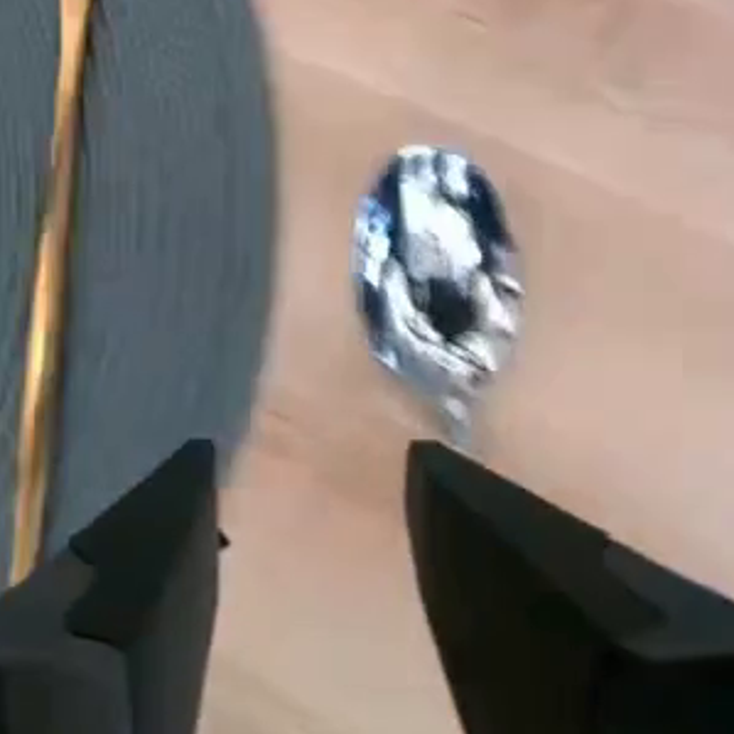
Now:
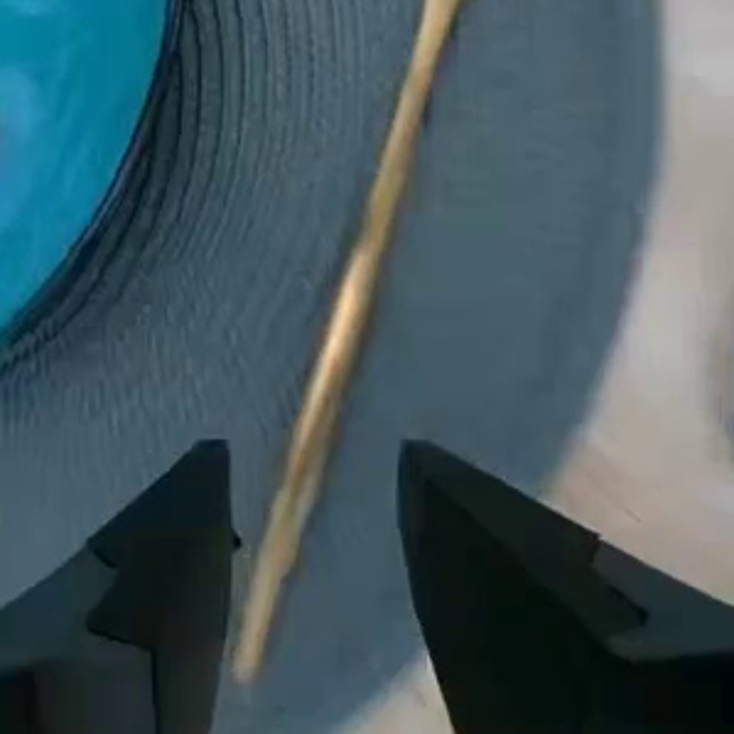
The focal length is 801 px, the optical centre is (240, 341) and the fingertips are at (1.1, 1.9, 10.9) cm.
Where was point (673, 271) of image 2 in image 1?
[304, 223]
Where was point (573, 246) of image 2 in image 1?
[222, 219]
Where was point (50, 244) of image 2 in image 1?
out of view
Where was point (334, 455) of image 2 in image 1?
[60, 446]
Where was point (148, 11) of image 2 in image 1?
out of view
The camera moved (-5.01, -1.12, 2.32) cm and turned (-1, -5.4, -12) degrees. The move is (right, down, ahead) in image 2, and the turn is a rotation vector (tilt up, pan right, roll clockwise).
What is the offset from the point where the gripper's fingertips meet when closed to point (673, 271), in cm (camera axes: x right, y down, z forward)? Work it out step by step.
Match in image 1: (304, 223)
Lens distortion: small
Corrected for the turn = (304, 223) rotated by (1, 5.4, 12) degrees = (406, 231)
Shift in x = 406 − 673 = -267 px
Pixels from centre = 406 − 240 = 166 px
Depth = (focal length × move right − pixels from centre × move ahead) ÷ shift = (801 × (-5.01) − 166 × 2.32) ÷ (-267) = (-4013.01 − 385.12) ÷ (-267) = -4398.13 ÷ (-267) = 16.5 cm
Right of the camera = (x − centre x) × depth ÷ focal length = (673 − 240) × 16.5 ÷ 801 = 8.9 cm
Down from the camera = (y − centre y) × depth ÷ focal length = (271 − 341) × 16.5 ÷ 801 = -1.4 cm
Offset = (right, down, depth) − fingertips = (8.9, -1.4, 16.5) − (1.1, 1.9, 10.9) = (7.8, -3.3, 5.6) cm
Between the fingers? no
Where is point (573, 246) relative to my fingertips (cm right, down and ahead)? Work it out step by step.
Match in image 1: (222, 219)
Lens distortion: small
Corrected for the turn = (222, 219) rotated by (1, 5.4, 12) degrees = (325, 211)
Shift in x = 325 − 573 = -248 px
Pixels from centre = 325 − 240 = 85 px
Depth = (focal length × move right − pixels from centre × move ahead) ÷ shift = (801 × (-5.01) − 85 × 2.32) ÷ (-248) = (-4013.01 − 197.2) ÷ (-248) = -4210.21 ÷ (-248) = 17.0 cm
Right of the camera = (x − centre x) × depth ÷ focal length = (573 − 240) × 17.0 ÷ 801 = 7.1 cm
Down from the camera = (y − centre y) × depth ÷ focal length = (246 − 341) × 17.0 ÷ 801 = -2.0 cm
Offset = (right, down, depth) − fingertips = (7.1, -2.0, 17.0) − (1.1, 1.9, 10.9) = (6.0, -3.9, 6.1) cm
Between the fingers? no
